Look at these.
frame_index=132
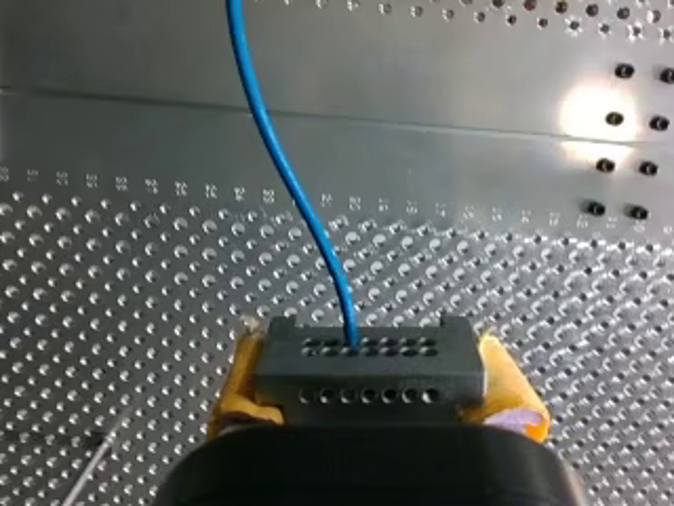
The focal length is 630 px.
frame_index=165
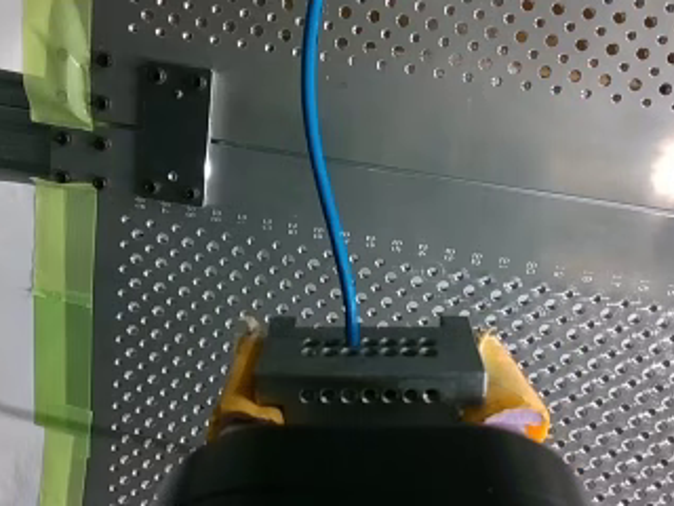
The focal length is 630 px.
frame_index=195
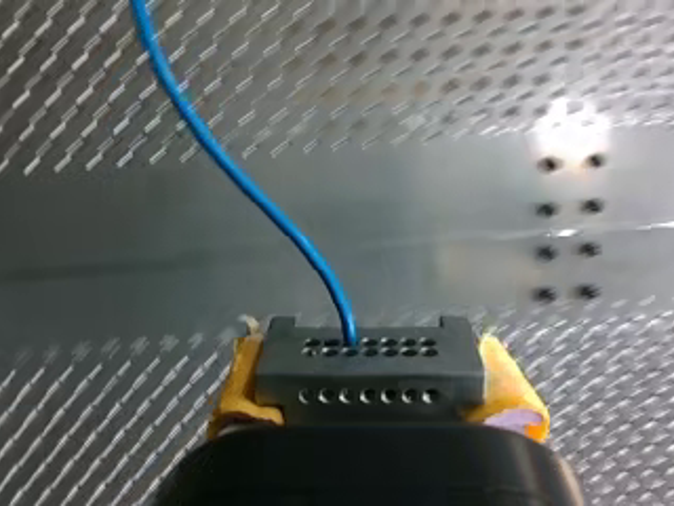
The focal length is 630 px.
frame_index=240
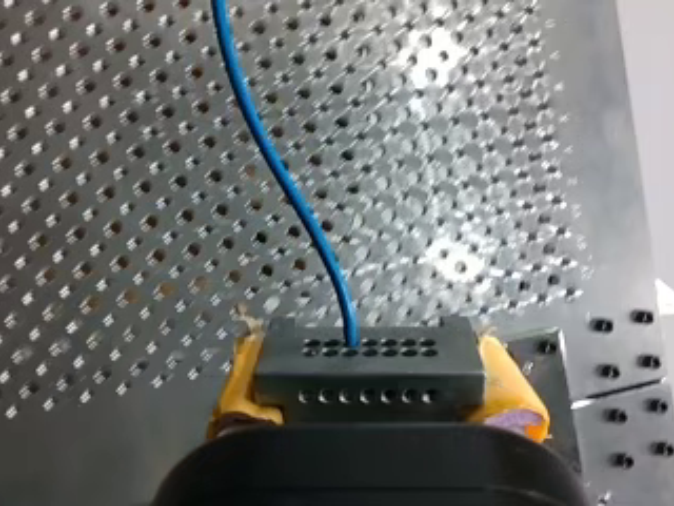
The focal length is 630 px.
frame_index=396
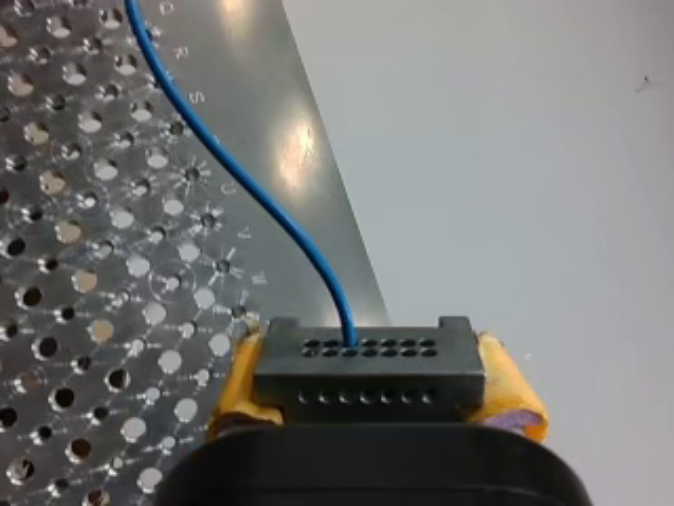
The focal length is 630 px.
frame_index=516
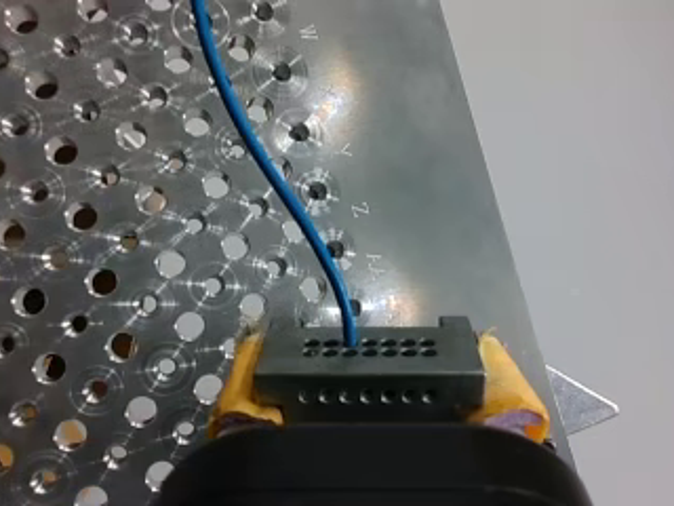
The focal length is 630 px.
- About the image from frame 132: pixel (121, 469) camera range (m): 0.51
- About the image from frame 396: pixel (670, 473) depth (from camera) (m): 1.01
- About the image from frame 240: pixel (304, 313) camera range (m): 0.38
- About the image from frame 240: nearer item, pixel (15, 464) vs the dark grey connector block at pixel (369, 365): dark grey connector block at pixel (369, 365)
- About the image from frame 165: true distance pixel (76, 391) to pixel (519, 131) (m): 0.41
